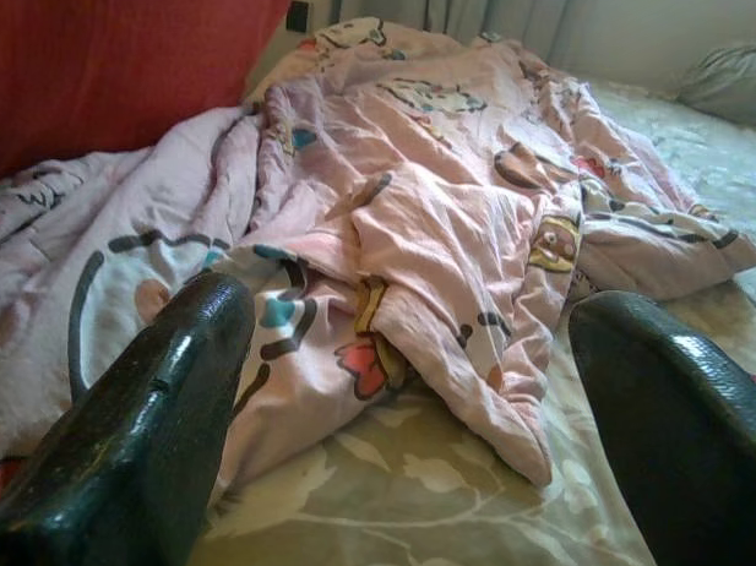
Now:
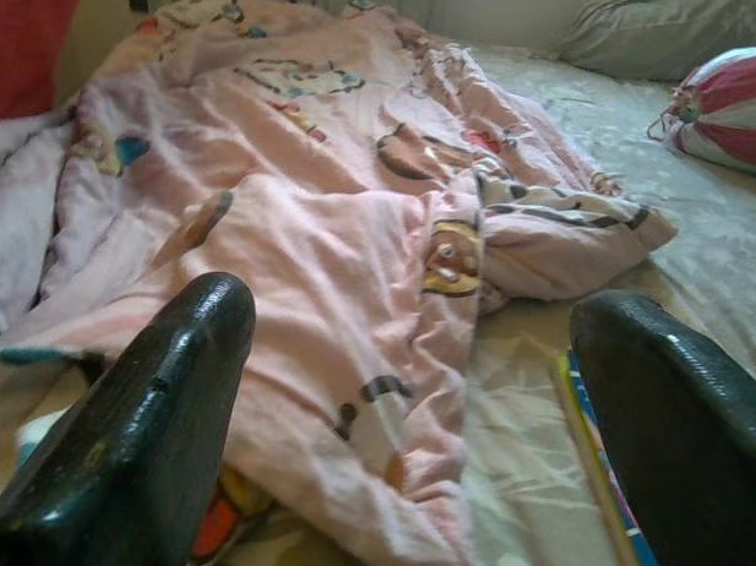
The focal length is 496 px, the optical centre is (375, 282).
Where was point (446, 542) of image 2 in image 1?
[528, 428]
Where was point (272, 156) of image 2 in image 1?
[410, 155]
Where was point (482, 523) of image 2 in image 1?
[554, 435]
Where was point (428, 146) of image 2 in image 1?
[539, 163]
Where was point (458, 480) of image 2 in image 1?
[540, 401]
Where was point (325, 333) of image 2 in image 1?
[457, 272]
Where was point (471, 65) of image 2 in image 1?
[587, 99]
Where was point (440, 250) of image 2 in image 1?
[545, 236]
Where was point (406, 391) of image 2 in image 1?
[507, 330]
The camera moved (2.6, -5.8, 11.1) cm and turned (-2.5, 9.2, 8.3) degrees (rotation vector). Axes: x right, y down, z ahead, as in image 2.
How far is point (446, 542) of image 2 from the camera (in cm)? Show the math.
Match in image 1: (528, 428)
Lens distortion: small
Corrected for the turn = (528, 428) rotated by (2.5, -9.2, -8.3) degrees = (460, 383)
Shift in y = 383 - 542 = -159 px
Pixels from centre = 383 - 282 = 101 px
Depth = (focal length * move down - pixels from centre * move ahead) / shift = (496 * (-5.8) - 101 * 11.1) / (-159) = (-2876.8 - 1121.1) / (-159) = -3997.9 / (-159) = 25.1 cm
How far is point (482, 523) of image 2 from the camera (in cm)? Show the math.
Match in image 1: (554, 435)
Lens distortion: small
Corrected for the turn = (554, 435) rotated by (2.5, -9.2, -8.3) degrees = (484, 385)
Shift in y = 385 - 523 = -138 px
Pixels from centre = 385 - 282 = 103 px
Depth = (focal length * move down - pixels from centre * move ahead) / shift = (496 * (-5.8) - 103 * 11.1) / (-138) = (-2876.8 - 1143.3) / (-138) = -4020.1 / (-138) = 29.1 cm
